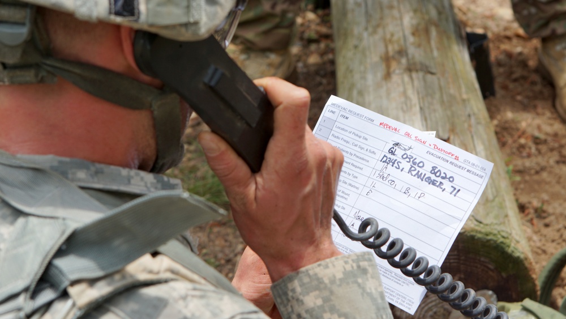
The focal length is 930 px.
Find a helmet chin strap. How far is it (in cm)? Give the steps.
Pixel: (131, 101)
Edges: (44, 56), (183, 147)
Size in pixels = √((183 - 44)² + (147 - 56)²) = 166 px
True size ≈ 13.4 cm
Distance from the camera = focal length · true size / size in pixels = 930 · 13.4 / 166 = 75.1 cm
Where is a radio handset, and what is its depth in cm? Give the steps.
Pixel: (211, 90)
Edges: (137, 31), (268, 141)
Size in pixels = √((268 - 137)² + (141 - 31)²) = 171 px
True size ≈ 14.1 cm
Distance from the camera = focal length · true size / size in pixels = 930 · 14.1 / 171 = 76.7 cm
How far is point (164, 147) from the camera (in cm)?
80.3
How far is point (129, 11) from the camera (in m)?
0.676
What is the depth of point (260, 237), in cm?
81.9
